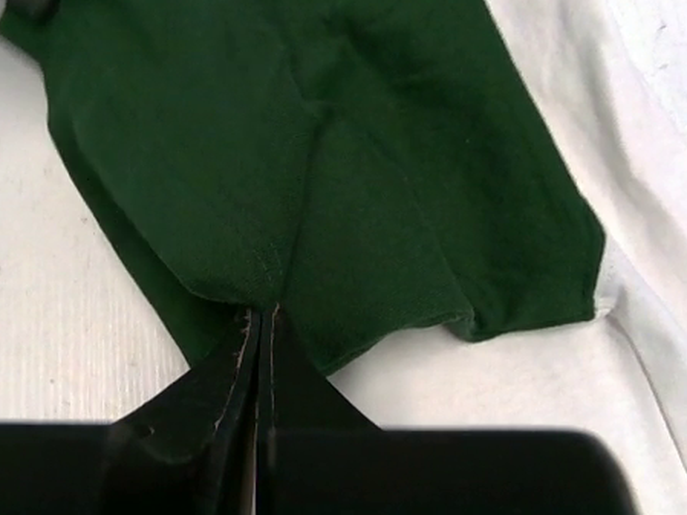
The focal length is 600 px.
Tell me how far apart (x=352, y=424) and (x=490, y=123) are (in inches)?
6.44

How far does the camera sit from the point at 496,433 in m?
0.04

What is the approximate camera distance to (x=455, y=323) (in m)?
0.22

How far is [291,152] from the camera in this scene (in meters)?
0.20

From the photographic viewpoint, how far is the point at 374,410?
22.1 cm

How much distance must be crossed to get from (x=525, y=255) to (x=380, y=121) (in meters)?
0.07

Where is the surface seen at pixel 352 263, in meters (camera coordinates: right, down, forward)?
(0.003, 0.002, 0.194)

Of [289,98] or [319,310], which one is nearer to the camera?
[319,310]

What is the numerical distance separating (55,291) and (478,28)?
0.654 feet

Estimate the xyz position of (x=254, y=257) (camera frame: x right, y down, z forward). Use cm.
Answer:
(-2.7, 0.0, 18.2)

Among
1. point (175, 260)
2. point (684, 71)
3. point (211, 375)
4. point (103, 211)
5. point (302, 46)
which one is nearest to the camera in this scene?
point (211, 375)

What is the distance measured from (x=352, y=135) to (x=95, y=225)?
119mm

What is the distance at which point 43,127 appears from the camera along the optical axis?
264 mm

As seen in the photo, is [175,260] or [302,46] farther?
[302,46]

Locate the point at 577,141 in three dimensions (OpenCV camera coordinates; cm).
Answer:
(9.2, -4.6, 24.5)

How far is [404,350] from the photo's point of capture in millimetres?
227

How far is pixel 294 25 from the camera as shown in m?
0.23

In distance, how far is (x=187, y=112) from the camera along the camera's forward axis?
0.20m

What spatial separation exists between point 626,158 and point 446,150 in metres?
0.07

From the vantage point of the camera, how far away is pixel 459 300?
196 mm

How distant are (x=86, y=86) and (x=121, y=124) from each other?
0.02m

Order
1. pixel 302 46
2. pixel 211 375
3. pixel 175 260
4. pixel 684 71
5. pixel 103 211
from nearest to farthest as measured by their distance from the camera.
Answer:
pixel 211 375
pixel 175 260
pixel 103 211
pixel 302 46
pixel 684 71

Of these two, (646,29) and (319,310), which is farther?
(646,29)
